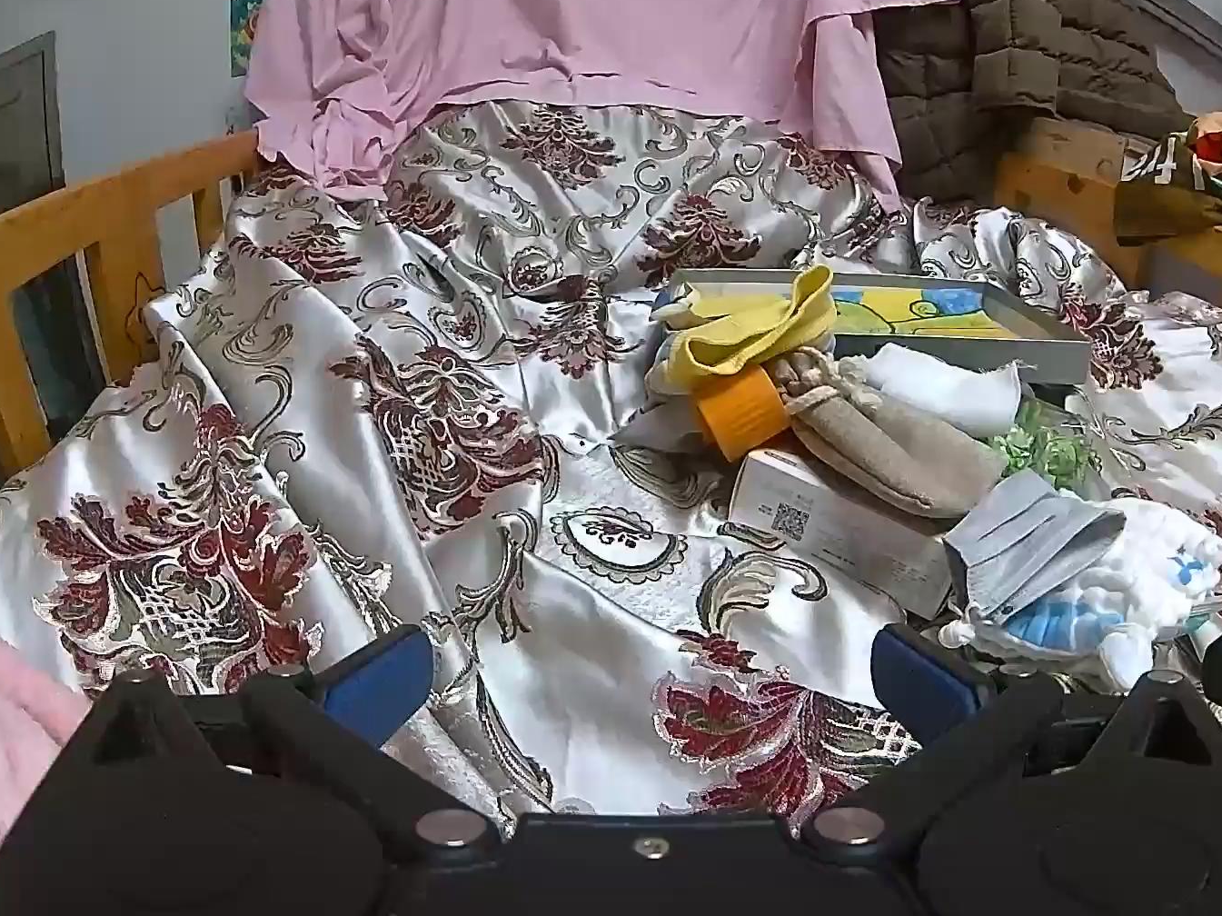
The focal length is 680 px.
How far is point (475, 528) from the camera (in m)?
0.31
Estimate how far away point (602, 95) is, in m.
0.91
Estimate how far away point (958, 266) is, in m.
0.75
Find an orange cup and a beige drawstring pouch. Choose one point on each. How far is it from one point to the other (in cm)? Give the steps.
Orange cup: at (740, 414), depth ~ 35.3 cm
Beige drawstring pouch: at (881, 440), depth ~ 33.3 cm
Offset in the image plane ~ 7.2 cm
Depth offset = 35.3 - 33.3 = 2.0 cm
Total distance = sqrt(offset in the image plane**2 + depth offset**2) = sqrt(7.2**2 + 2.0**2) = 7.5 cm
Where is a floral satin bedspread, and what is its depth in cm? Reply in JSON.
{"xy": [372, 403], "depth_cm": 34.3}
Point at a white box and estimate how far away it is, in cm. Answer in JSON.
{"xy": [833, 522], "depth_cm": 35.0}
